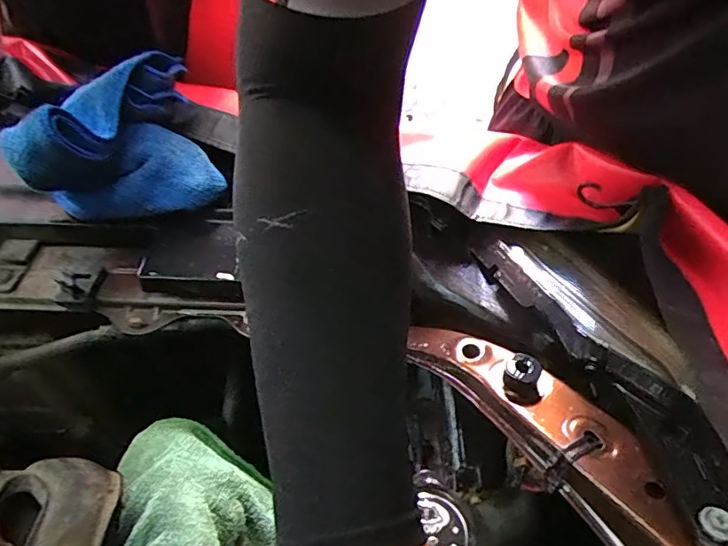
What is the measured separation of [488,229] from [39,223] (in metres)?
0.412

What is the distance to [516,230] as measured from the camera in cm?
39.5

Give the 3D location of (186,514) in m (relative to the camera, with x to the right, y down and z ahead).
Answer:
(-0.109, 0.149, 0.341)

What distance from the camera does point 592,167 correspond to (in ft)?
1.385

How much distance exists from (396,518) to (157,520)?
20.0 centimetres

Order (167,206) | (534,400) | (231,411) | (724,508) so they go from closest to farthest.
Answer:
(724,508)
(534,400)
(167,206)
(231,411)

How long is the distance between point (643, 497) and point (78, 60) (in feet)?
2.243

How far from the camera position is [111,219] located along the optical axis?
1.684 ft

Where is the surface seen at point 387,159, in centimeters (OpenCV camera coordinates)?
(1.3, -6.0, 28.2)

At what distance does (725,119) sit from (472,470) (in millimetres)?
276

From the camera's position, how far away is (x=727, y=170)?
31.1cm

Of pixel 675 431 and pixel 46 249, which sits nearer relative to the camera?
pixel 675 431

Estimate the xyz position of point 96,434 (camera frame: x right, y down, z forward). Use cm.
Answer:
(-29.3, 17.8, 61.7)

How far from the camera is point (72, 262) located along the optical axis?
0.511 metres

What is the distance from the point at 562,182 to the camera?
430 millimetres

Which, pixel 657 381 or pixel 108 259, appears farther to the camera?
pixel 108 259

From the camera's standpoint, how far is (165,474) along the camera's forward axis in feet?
1.225

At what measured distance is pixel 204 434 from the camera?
0.490 metres

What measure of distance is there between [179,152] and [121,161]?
0.156 feet

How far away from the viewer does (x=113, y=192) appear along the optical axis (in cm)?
49.4

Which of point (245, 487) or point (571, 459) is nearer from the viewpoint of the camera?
point (571, 459)

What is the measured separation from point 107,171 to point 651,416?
17.89 inches

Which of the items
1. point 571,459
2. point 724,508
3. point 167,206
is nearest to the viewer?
point 724,508
